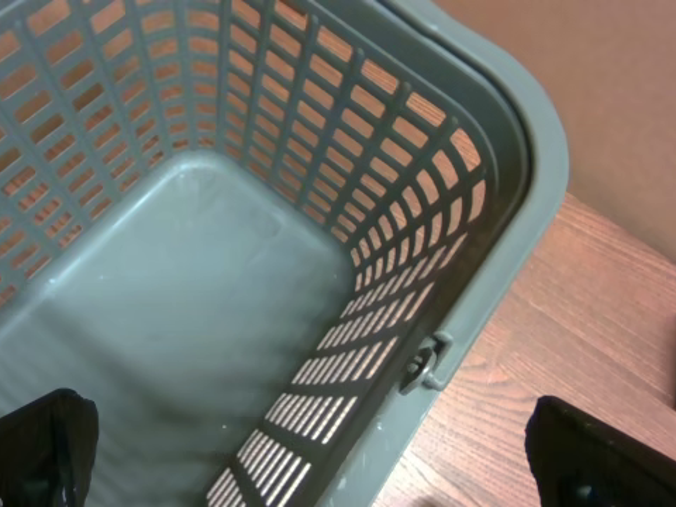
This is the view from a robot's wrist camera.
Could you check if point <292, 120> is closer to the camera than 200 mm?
No.
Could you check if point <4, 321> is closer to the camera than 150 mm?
No.
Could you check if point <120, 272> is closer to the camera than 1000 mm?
Yes.
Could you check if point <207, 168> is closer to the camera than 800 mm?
Yes.
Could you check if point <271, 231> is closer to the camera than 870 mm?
Yes.
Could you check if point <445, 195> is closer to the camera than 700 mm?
Yes.
